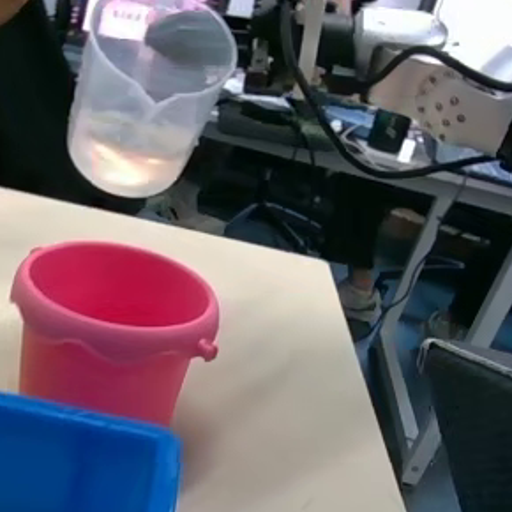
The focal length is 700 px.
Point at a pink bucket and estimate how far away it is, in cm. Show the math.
Position in the image: (99, 338)
Endpoints: (20, 309), (216, 350)
Apparent span = √((216 − 20)² + (350 − 309)²) = 200 px
Actual span ≈ 10.2 cm
Depth = focal length × actual span / apparent span = 700 × 10.2 / 200 = 35.7 cm
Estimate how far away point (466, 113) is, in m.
0.44
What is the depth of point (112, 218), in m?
0.78
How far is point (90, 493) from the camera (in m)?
0.29
